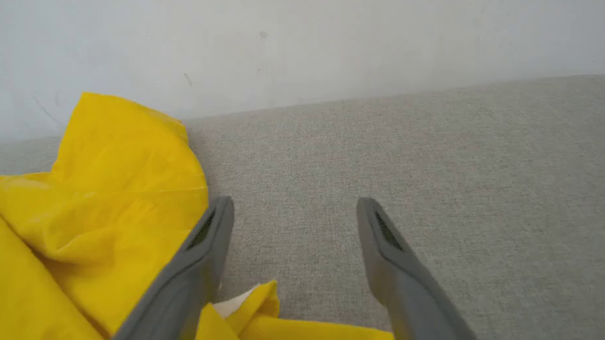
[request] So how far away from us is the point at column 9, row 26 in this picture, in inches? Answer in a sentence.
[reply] The range from the camera to the point at column 9, row 26 is 16.3 inches.
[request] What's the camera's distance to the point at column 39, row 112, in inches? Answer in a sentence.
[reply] The camera sees the point at column 39, row 112 at a depth of 20.3 inches.
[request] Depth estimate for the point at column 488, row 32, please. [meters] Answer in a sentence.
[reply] The range from the camera to the point at column 488, row 32 is 0.395 meters.
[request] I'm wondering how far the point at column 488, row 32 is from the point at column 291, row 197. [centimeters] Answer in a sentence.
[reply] In the real scene, the point at column 291, row 197 and the point at column 488, row 32 are separated by 34.4 centimeters, point to point.
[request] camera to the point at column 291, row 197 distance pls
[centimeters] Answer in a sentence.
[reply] In this image, the depth of the point at column 291, row 197 is roughly 22.9 centimeters.
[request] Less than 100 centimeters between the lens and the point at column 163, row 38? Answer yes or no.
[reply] yes
